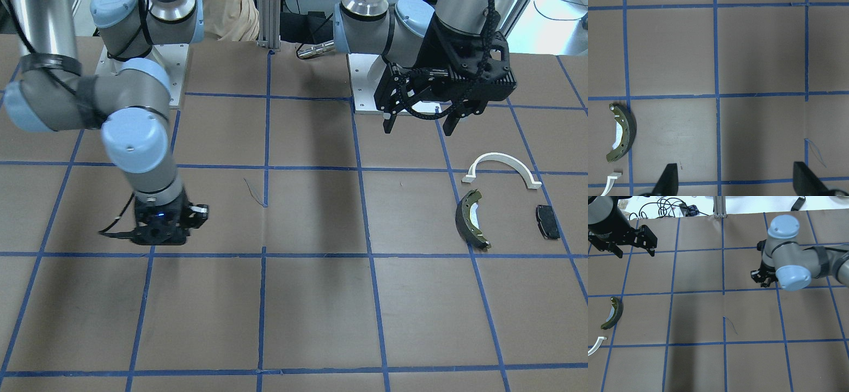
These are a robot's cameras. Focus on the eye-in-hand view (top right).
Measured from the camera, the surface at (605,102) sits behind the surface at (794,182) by 36 centimetres.
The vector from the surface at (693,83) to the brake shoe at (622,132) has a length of 23 centimetres.
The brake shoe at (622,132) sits 50 centimetres from the camera.
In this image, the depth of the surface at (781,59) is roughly 51 centimetres.
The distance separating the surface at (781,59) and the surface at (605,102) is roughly 48 centimetres.
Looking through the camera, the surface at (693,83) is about 51 centimetres away.
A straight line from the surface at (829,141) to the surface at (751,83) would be 27 centimetres long.
